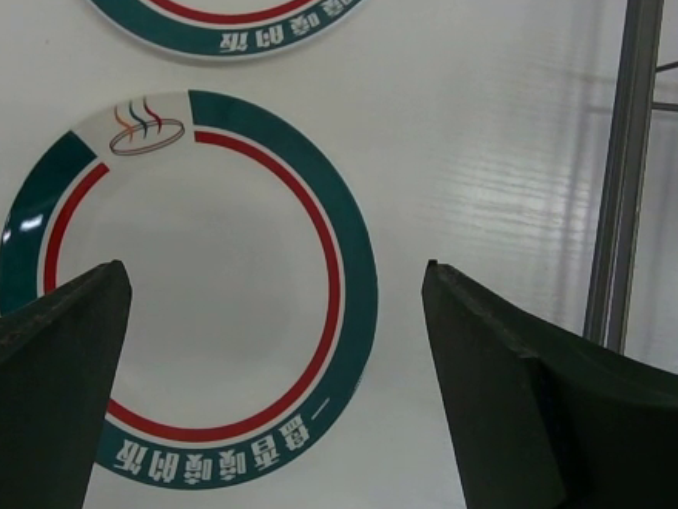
From the jaws, how far left or right is the banded plate seen at column 187, row 295? No need to be exact. -> left: 52 mm
The rack seen at column 629, row 110 sits on which side of the fingers, left or right? -> right
